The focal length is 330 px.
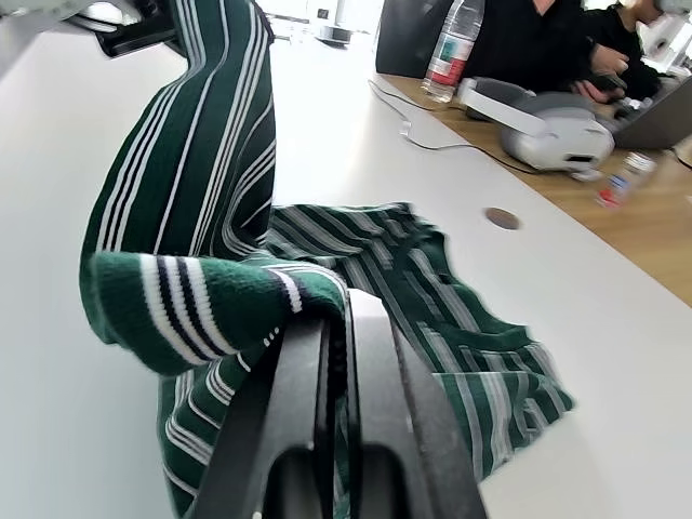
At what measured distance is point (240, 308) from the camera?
2.75 inches

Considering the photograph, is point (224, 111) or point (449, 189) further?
point (449, 189)

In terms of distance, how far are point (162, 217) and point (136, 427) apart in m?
0.132

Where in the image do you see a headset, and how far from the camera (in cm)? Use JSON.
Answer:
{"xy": [540, 120], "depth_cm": 51.8}

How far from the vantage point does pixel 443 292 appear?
0.276m

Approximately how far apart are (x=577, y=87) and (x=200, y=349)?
1.297m

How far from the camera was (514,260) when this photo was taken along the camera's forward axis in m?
0.351

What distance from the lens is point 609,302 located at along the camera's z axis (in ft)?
1.071

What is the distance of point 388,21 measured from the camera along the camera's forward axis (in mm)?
815

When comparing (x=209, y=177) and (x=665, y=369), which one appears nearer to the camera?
(x=209, y=177)

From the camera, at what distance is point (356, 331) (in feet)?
0.234

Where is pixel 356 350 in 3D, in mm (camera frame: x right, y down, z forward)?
(2, 15, 67)

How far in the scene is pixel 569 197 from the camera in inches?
19.70

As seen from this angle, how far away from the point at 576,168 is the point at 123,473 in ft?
2.313

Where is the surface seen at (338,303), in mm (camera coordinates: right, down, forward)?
(-1, 6, 81)

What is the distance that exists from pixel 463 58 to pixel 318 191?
22.50 inches

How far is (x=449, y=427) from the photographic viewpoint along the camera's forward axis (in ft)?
0.193

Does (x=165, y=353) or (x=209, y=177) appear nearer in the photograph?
(x=165, y=353)
